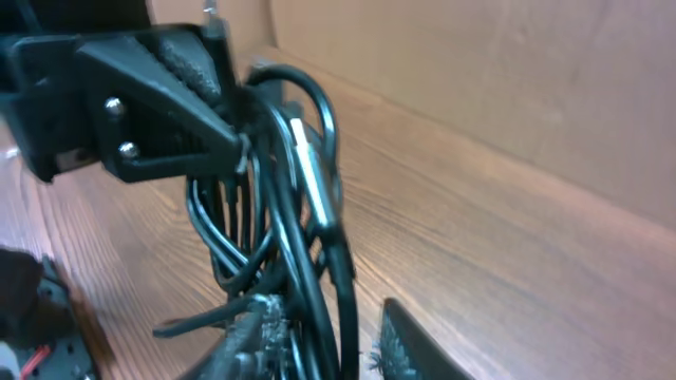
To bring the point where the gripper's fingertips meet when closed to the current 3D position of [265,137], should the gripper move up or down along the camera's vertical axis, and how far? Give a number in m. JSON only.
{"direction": "up", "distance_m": 0.053}

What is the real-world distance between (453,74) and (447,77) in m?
0.017

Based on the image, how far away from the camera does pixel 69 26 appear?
0.502 feet

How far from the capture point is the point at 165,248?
1.905ft

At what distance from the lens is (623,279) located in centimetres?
48.7

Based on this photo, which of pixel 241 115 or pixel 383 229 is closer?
pixel 241 115

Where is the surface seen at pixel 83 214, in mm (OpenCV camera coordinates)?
(-482, 51, 652)

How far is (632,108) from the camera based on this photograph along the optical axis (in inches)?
19.62

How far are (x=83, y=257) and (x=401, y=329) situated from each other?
2.232 feet

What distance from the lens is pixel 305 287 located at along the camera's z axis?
0.103 meters

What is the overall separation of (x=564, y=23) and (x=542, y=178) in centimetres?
26.4

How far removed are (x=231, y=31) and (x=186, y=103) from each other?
1022 mm

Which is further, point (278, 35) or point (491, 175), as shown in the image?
point (278, 35)

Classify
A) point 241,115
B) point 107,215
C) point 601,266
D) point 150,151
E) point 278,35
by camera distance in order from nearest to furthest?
1. point 241,115
2. point 150,151
3. point 601,266
4. point 107,215
5. point 278,35

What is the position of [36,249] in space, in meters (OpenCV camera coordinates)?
(-0.528, 0.109, 0.600)

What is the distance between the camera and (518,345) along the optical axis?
0.435 m

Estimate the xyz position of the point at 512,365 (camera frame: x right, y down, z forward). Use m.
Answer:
(0.220, 0.219, 0.419)

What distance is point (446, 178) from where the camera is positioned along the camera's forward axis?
25.47 inches

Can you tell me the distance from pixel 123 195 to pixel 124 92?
0.632 metres

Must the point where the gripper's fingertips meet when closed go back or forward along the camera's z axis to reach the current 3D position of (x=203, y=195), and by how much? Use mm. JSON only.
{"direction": "forward", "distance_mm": 70}

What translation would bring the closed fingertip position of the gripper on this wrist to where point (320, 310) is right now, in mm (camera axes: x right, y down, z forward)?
(-4, 1, 7)

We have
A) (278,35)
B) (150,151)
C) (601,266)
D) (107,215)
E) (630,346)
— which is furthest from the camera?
(278,35)

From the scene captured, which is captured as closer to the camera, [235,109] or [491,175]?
[235,109]

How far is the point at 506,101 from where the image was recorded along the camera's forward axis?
0.636 meters

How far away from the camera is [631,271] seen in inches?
19.45

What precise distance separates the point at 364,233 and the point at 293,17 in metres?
0.713

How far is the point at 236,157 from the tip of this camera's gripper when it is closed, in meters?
0.074
